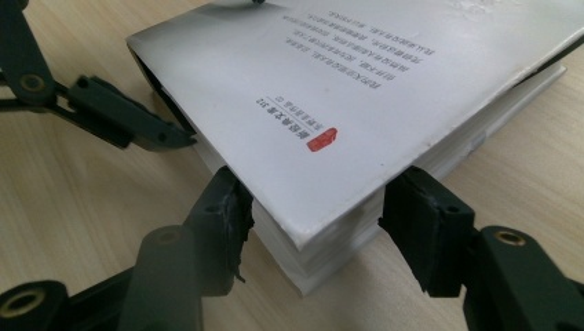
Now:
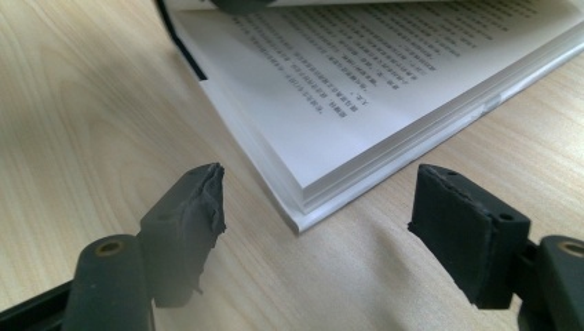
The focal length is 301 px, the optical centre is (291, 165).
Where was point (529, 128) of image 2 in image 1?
[520, 163]
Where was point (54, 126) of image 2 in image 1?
[49, 164]
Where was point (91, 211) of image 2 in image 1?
[94, 259]
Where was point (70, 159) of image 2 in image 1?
[69, 201]
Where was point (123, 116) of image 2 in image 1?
[121, 153]
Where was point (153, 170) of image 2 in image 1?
[155, 212]
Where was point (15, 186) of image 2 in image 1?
[12, 233]
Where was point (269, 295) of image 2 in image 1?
out of view
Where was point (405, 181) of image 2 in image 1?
hidden
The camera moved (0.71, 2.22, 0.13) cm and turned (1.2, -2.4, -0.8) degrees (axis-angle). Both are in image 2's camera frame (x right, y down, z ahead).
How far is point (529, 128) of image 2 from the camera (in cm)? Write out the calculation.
Same point in image 1: (520, 163)
Lens distortion: small
With the camera's turn undone = (520, 163) rotated by (-1.2, 2.4, 0.8) degrees = (541, 173)
Disparity in y = 173 - 128 = 45 px
Pixels from centre = 173 - 165 = 8 px
Depth = (focal length × move down - pixels from centre × move ahead) / disparity = (301 × 2.22 - 8 × 0.13) / 45 = (668.22 - 1.04) / 45 = 667.18 / 45 = 14.8 cm
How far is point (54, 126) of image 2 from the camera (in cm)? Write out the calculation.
Same point in image 1: (49, 164)
Lens distortion: small
With the camera's turn undone = (49, 164) rotated by (-1.2, 2.4, 0.8) degrees = (69, 167)
Disparity in y = 167 - 126 = 41 px
Pixels from centre = 167 - 165 = 2 px
Depth = (focal length × move down - pixels from centre × move ahead) / disparity = (301 × 2.22 - 2 × 0.13) / 41 = (668.22 - 0.26) / 41 = 667.96 / 41 = 16.3 cm
